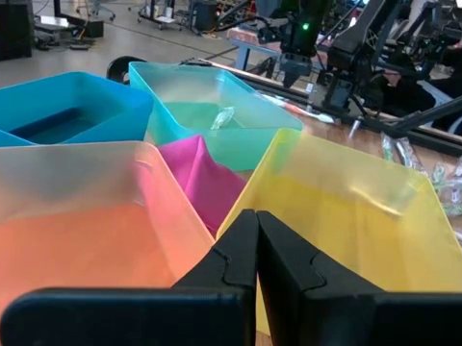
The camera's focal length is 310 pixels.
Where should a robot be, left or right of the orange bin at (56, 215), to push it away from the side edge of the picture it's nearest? left
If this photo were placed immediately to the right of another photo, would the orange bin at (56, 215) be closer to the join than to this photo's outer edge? yes
